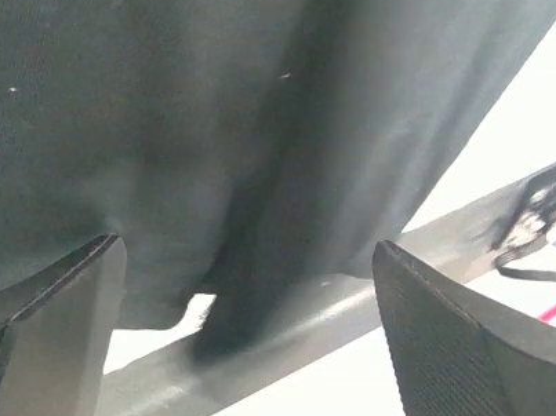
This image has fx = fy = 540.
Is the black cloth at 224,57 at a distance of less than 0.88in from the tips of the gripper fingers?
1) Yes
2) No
2)
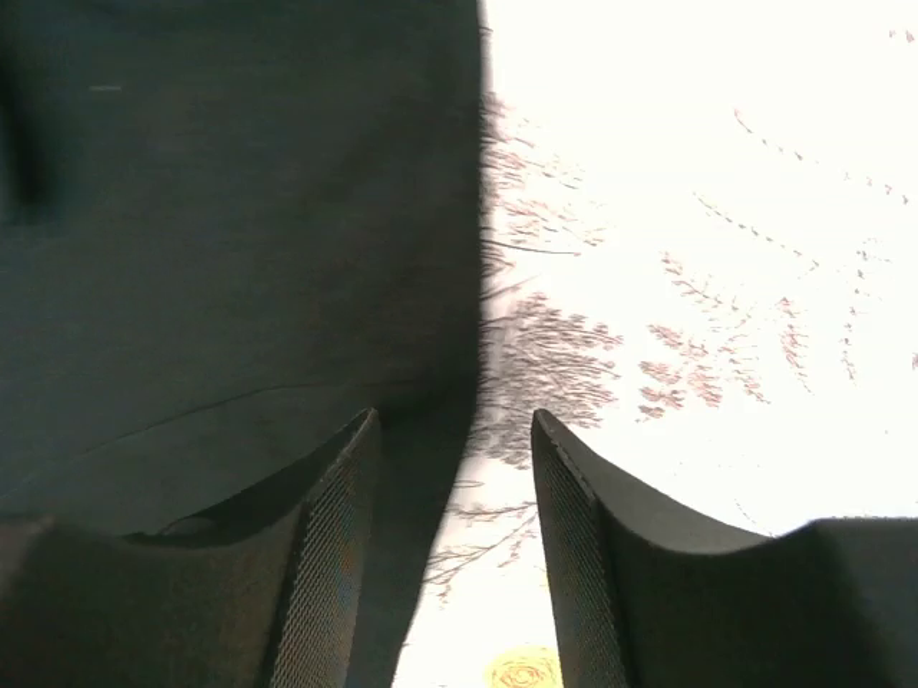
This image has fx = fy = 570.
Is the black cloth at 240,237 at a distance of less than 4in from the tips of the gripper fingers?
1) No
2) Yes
2)
